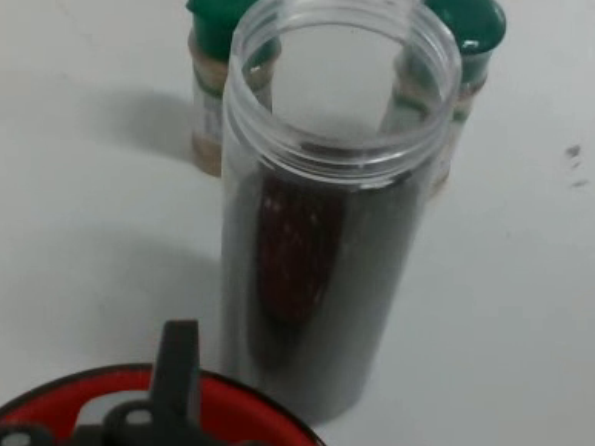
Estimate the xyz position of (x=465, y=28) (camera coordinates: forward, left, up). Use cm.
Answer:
(36.7, -6.5, 7.5)

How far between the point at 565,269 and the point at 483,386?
0.073m

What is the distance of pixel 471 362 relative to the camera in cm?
39.7

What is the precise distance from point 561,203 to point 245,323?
19.5 centimetres

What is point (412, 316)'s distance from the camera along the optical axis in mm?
408

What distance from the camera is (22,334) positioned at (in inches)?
15.21

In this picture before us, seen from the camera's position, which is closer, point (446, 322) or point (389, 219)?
point (389, 219)

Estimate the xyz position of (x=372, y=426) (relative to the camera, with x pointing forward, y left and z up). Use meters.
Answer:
(0.377, -0.030, -0.083)

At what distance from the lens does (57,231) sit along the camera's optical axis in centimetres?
41.7

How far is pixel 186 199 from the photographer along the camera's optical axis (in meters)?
0.434

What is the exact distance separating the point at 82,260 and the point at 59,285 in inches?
0.61

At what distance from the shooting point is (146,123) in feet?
1.502

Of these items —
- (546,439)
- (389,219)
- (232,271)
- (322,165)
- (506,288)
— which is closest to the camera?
(322,165)

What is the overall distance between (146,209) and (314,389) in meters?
0.129

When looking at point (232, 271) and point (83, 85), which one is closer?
point (232, 271)

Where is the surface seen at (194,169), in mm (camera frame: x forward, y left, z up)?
(443, 49, 25)

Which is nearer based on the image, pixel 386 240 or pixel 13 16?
pixel 386 240

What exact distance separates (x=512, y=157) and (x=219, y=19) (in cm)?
17.4

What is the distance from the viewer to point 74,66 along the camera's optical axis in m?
0.476

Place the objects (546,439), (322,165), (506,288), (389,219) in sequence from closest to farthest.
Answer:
(322,165)
(389,219)
(546,439)
(506,288)

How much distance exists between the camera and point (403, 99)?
0.835 ft

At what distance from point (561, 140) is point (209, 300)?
19.7 centimetres

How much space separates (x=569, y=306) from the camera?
0.416 m
